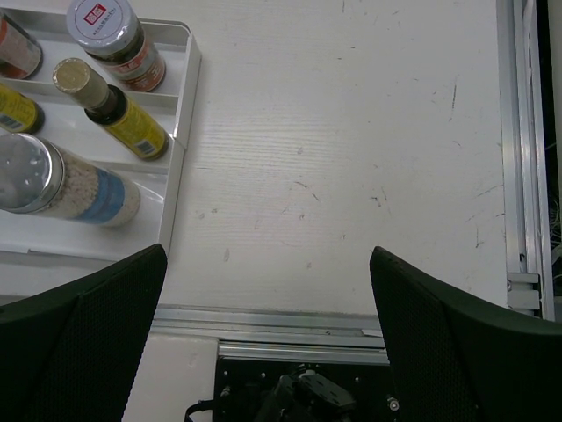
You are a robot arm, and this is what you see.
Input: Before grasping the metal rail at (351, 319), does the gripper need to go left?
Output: no
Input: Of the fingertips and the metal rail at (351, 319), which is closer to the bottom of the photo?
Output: the metal rail at (351, 319)
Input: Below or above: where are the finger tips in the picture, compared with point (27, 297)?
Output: above
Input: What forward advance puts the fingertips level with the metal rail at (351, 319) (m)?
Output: approximately 0.069 meters
